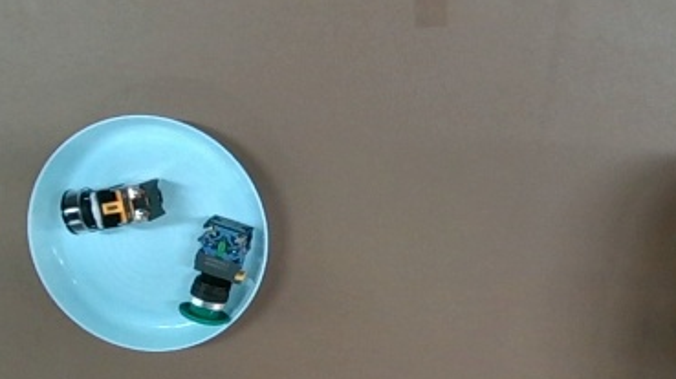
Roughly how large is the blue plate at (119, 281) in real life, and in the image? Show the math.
Actual span: about 18.6 cm
Opposite edges: (28, 233), (266, 233)
Span in pixels = 266 - 28 = 238 px
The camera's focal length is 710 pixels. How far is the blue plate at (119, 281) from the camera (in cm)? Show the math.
Depth = focal length * actual span / span in pixels = 710 * 18.6 / 238 = 55.5 cm
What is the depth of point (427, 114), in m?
0.54
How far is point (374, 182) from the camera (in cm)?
54.8
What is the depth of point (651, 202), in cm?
54.4
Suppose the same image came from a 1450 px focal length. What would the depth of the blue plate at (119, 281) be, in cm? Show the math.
Depth = focal length * actual span / span in pixels = 1450 * 18.6 / 238 = 113.3 cm
